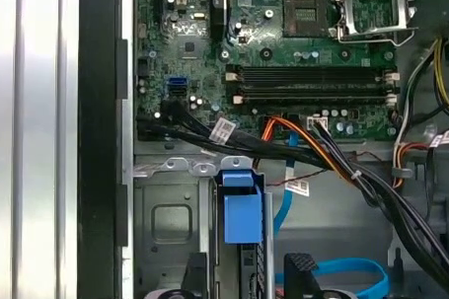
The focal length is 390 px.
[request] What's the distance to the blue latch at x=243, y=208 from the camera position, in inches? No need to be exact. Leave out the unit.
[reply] 9
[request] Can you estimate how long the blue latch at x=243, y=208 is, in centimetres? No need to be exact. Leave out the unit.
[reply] 4
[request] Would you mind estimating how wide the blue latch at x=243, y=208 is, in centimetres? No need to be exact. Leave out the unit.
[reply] 2
